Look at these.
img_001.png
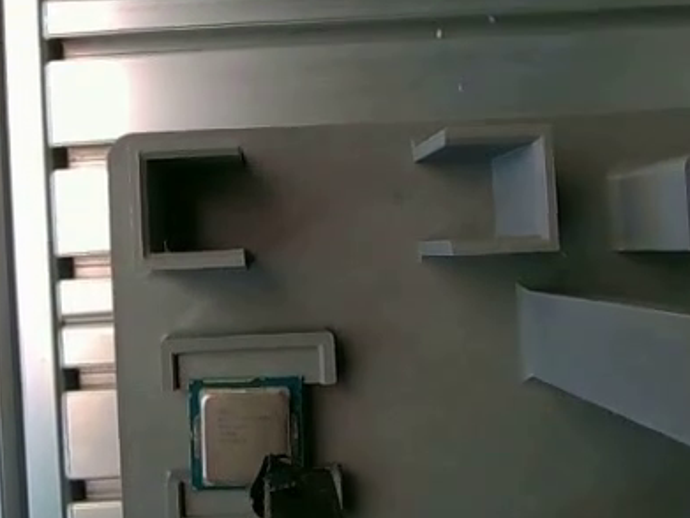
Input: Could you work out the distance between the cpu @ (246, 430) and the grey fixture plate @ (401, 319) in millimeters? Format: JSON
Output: {"result_mm": 66}
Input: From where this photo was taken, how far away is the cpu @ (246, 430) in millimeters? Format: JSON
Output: {"result_mm": 230}
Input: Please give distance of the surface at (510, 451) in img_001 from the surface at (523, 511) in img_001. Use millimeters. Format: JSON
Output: {"result_mm": 22}
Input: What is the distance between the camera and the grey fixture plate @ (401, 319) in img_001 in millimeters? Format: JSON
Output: {"result_mm": 251}
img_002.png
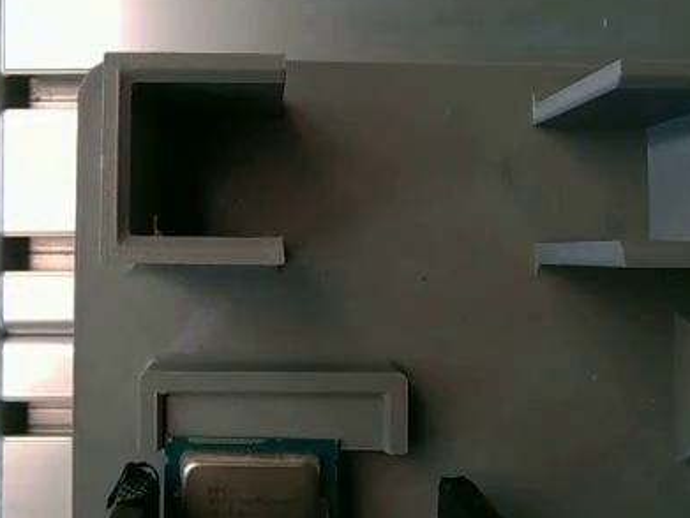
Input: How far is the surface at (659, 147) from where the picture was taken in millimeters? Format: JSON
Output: {"result_mm": 169}
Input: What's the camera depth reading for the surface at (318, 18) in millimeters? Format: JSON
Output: {"result_mm": 170}
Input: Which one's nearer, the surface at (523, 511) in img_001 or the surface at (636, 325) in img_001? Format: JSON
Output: {"result": "surface at (636, 325) in img_001"}
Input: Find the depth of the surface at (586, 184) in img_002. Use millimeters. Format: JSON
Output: {"result_mm": 173}
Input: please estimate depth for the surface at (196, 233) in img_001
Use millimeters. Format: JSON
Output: {"result_mm": 240}
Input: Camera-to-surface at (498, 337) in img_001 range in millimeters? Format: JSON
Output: {"result_mm": 255}
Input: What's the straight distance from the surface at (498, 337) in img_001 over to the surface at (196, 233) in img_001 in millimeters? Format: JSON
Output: {"result_mm": 112}
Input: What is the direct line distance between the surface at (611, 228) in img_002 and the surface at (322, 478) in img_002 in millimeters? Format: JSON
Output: {"result_mm": 90}
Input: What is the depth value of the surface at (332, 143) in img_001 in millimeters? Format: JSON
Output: {"result_mm": 246}
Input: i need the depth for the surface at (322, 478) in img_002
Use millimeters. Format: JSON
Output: {"result_mm": 153}
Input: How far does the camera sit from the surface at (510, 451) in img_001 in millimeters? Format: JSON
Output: {"result_mm": 257}
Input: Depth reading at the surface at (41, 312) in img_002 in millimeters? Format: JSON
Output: {"result_mm": 164}
